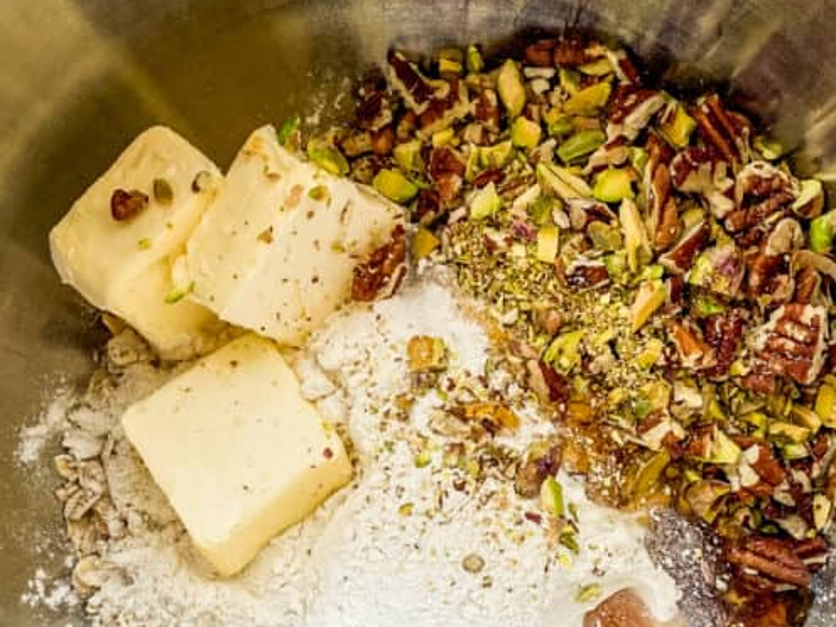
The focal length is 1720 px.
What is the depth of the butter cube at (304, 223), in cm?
30.7
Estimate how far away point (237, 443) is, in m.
0.309
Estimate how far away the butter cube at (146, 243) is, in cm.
31.1
